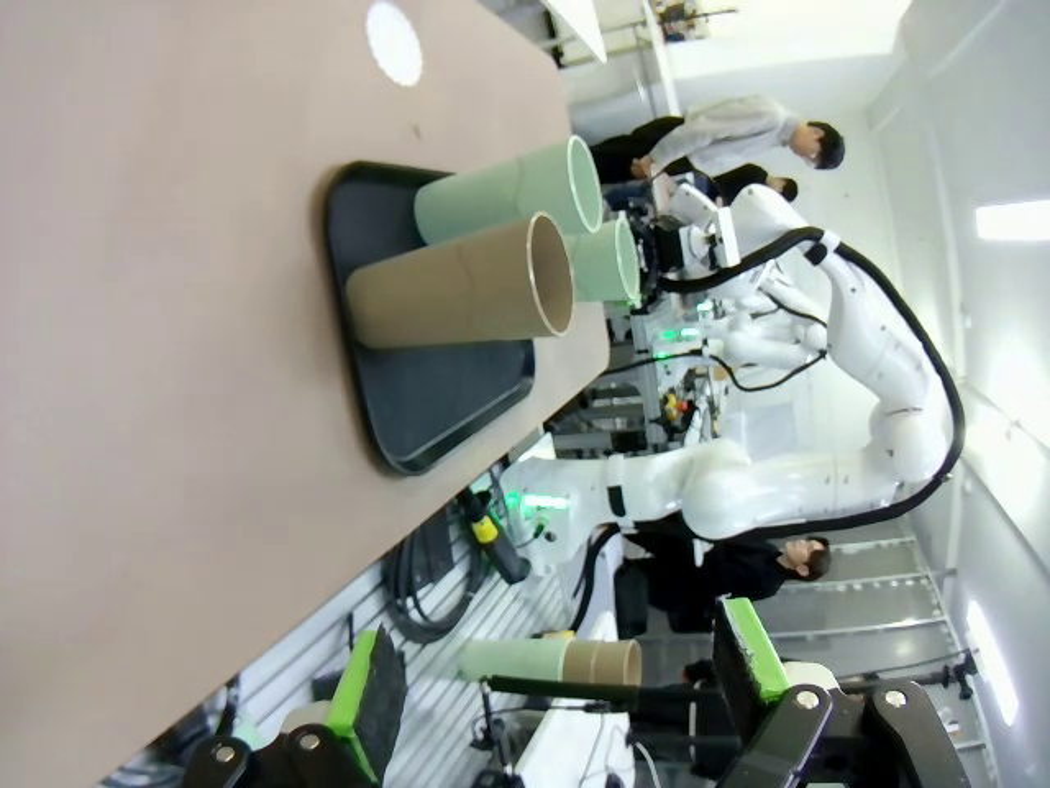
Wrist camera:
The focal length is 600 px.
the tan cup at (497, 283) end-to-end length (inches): 6
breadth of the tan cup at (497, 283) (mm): 70
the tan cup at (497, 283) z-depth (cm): 37
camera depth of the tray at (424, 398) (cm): 53
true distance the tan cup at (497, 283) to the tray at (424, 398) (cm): 18
